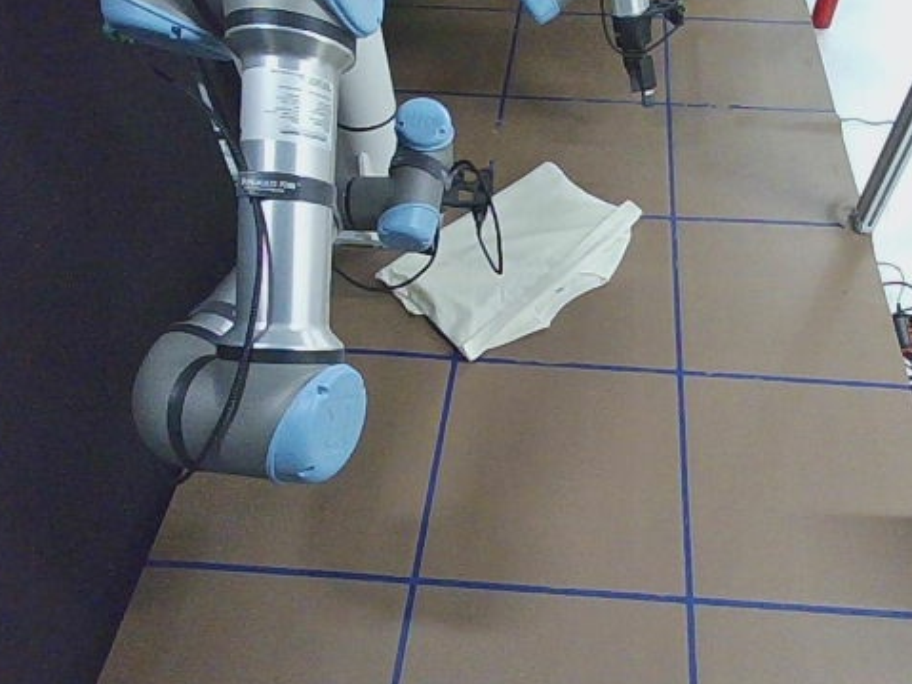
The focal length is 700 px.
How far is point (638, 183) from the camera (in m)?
1.520
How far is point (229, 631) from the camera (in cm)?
97.6
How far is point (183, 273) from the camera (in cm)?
116.4
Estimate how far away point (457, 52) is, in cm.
181.0
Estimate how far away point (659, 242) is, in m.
1.416
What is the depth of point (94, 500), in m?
0.983
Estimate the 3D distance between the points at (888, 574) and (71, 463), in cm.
114.2
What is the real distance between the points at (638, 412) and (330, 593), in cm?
55.8
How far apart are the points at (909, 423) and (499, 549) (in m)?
0.709
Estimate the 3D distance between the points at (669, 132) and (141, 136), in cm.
108.6
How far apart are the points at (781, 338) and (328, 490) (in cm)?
82.8
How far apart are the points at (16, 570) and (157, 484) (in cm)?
29.9
